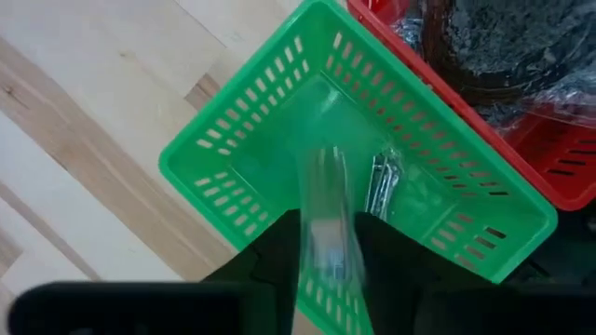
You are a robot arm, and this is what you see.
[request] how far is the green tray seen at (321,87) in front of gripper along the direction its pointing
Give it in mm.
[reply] The forward offset of the green tray seen at (321,87) from the gripper's fingertips along the approach axis is 102 millimeters.
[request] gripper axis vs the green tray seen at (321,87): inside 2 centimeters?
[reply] no
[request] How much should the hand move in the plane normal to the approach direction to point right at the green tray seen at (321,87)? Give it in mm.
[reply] The alignment correction needed for the green tray seen at (321,87) in the gripper's frame is 3 millimeters right and 37 millimeters up.
